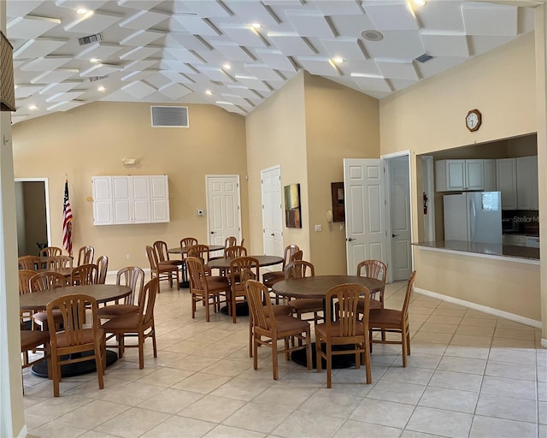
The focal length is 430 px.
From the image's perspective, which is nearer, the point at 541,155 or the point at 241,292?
the point at 541,155

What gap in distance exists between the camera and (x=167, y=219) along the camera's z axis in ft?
34.2

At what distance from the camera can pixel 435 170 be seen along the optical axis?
7.43 m

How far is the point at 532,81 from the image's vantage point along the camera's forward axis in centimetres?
481

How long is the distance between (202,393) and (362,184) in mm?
4905

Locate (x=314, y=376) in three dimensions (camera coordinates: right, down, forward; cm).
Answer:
(37, 140, 386)

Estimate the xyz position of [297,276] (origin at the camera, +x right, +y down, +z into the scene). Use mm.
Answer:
(300, 736, 5527)

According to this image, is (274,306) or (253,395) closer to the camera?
(253,395)

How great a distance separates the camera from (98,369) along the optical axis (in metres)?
3.76

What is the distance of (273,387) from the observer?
3.68m

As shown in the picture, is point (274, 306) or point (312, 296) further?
point (274, 306)

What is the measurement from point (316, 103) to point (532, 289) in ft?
14.2

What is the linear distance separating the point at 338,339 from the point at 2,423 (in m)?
2.45

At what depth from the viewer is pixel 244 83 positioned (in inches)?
336

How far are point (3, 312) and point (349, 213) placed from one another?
18.4 ft

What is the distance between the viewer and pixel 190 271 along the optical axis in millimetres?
6199

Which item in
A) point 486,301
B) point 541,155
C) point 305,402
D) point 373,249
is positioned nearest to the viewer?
point 305,402

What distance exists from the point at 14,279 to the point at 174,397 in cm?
156

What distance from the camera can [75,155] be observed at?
10.1 m

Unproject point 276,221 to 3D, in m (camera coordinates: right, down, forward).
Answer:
(0.06, 0.04, 9.06)

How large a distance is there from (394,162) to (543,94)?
12.2ft

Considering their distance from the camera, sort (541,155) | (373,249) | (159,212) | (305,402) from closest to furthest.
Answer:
(305,402), (541,155), (373,249), (159,212)

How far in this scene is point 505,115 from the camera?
520 centimetres
